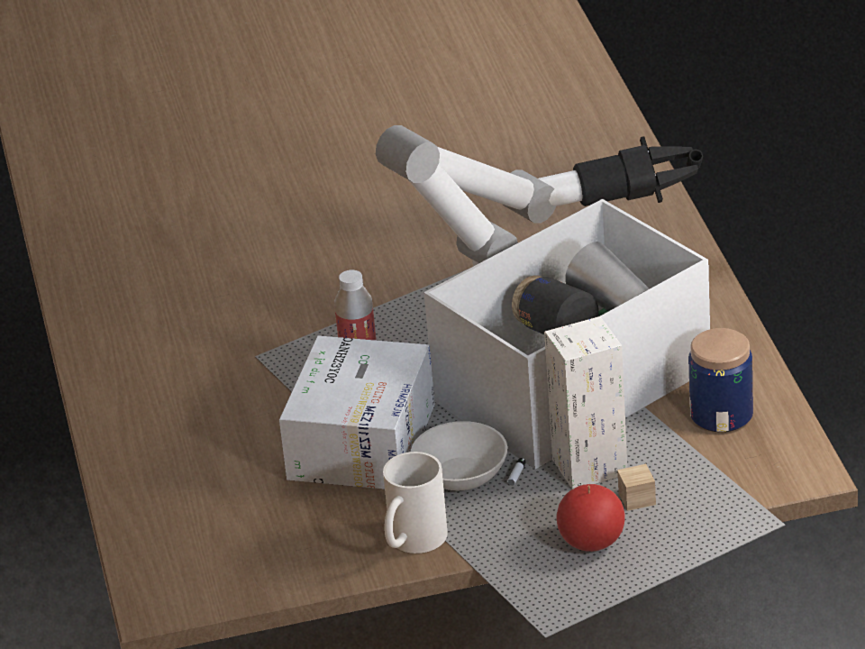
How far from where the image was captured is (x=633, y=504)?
12.514 feet

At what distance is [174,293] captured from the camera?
427.7 centimetres

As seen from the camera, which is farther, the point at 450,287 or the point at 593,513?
the point at 450,287

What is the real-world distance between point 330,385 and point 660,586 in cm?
121.1

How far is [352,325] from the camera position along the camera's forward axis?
406.8 centimetres

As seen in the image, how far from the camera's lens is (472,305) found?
399.5cm

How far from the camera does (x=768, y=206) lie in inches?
229.64

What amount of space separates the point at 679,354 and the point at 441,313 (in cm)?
31.6

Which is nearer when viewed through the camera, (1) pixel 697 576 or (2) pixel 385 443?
(2) pixel 385 443

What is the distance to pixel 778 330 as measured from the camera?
5510 millimetres

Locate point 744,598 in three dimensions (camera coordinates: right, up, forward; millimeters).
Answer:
(491, -431, 4926)

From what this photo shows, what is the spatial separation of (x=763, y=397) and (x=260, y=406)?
64.6 cm

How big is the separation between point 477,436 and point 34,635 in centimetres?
131.0

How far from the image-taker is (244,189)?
4480 millimetres

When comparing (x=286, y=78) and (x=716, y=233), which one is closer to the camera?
(x=286, y=78)

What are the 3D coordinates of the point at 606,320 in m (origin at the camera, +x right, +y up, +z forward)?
(0.215, 0.005, 3.867)

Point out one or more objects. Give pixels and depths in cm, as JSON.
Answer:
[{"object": "cup", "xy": [603, 277], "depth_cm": 395.1}, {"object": "box", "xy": [586, 402], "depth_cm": 379.0}]

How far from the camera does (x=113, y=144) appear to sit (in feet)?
15.115
